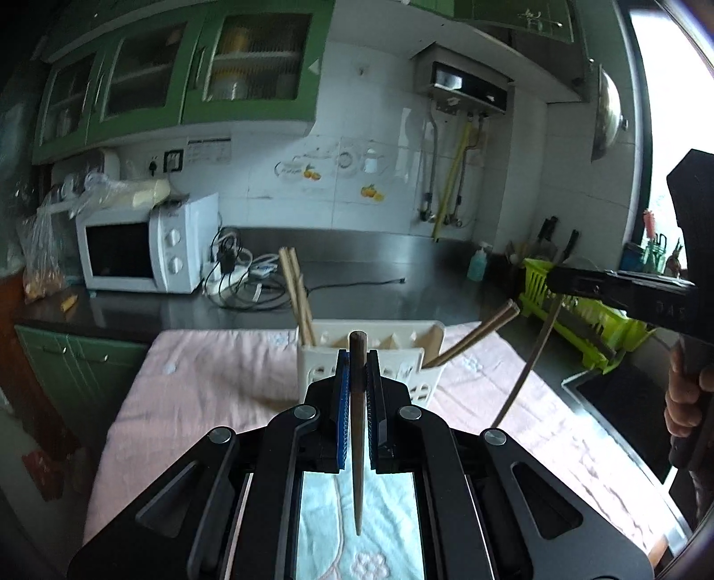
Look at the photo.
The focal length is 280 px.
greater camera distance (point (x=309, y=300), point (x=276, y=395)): Point (x=309, y=300)
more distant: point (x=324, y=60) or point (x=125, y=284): Point (x=324, y=60)
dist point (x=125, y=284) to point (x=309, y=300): 57.1 cm
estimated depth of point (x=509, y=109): 84.4 cm
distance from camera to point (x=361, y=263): 108.5 cm
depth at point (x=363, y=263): 108.9 cm
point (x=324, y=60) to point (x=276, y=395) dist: 107.6 cm
